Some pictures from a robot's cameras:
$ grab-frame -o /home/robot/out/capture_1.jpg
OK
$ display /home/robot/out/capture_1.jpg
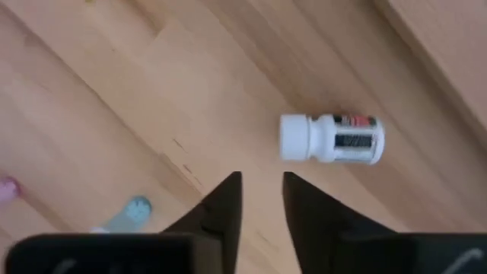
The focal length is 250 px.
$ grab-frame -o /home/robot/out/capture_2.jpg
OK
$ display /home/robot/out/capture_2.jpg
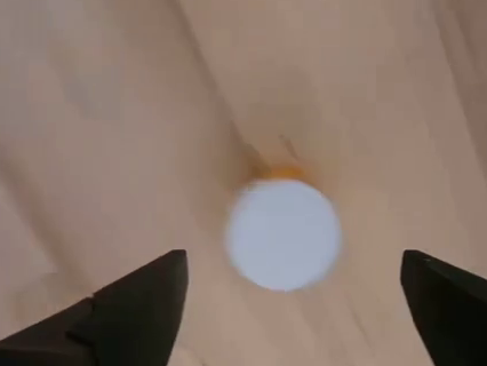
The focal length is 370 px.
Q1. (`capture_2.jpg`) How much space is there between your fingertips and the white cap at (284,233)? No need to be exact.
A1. About 0.03 m

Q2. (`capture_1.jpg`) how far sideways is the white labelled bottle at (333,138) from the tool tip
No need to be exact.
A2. 0.05 m right

